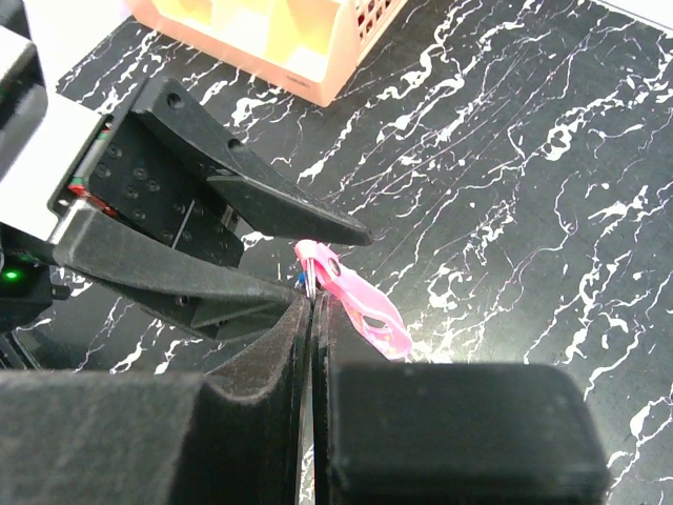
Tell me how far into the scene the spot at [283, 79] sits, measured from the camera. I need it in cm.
47.2 centimeters.
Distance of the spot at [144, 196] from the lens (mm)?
179 millimeters.
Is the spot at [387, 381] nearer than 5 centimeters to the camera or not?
Yes.
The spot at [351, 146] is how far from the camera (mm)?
450 millimeters.
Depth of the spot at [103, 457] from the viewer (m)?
0.030 meters.
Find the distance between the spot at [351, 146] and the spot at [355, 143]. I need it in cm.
0.6 centimeters.
